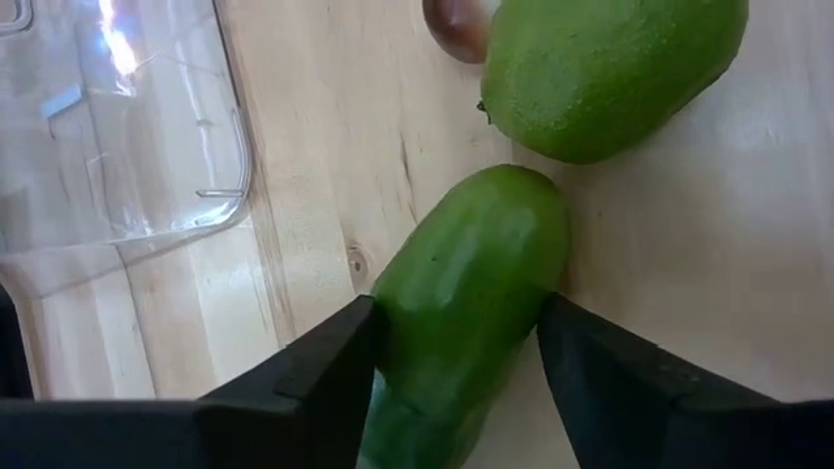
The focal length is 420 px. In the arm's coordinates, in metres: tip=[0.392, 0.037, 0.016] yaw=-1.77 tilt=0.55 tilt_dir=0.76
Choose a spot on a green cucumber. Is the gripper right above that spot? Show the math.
Green cucumber: pixel (471, 287)
Going straight down, the gripper lands at: (459, 311)
Offset right in the image ~ 0.007 m
Offset up in the image ~ 0.009 m
Image right, in the arm's axes = (cos(yaw), sin(yaw)) = (cos(-1.77), sin(-1.77)) = (-0.198, -0.980)
Image up, in the arm's axes = (-sin(yaw), cos(yaw)) = (0.980, -0.198)
Move = offset right * image right + offset up * image up = 0.007 * (-0.198, -0.980) + 0.009 * (0.980, -0.198) = (0.007, -0.009) m
New position = tip + move = (0.392, 0.037) + (0.007, -0.009) = (0.399, 0.028) m
Length of the move = sqrt(0.007**2 + (-0.009)**2) = 0.011 m
Lined up (within 0.02 m)? 0.011 < 0.02, so yes
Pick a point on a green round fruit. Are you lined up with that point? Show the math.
Green round fruit: pixel (606, 65)
Going straight down, the gripper lands at: (459, 311)
Offset right in the image ~ 0.035 m
Offset up in the image ~ 0.052 m
Image right, in the arm's axes = (cos(yaw), sin(yaw)) = (cos(-1.77), sin(-1.77)) = (-0.198, -0.980)
Image up, in the arm's axes = (-sin(yaw), cos(yaw)) = (0.980, -0.198)
Move = offset right * image right + offset up * image up = 0.035 * (-0.198, -0.980) + 0.052 * (0.980, -0.198) = (0.044, -0.045) m
New position = tip + move = (0.392, 0.037) + (0.044, -0.045) = (0.436, -0.008) m
Length of the move = sqrt(0.044**2 + (-0.045)**2) = 0.063 m
Lined up (within 0.02 m)? 0.063 >= 0.02, so no
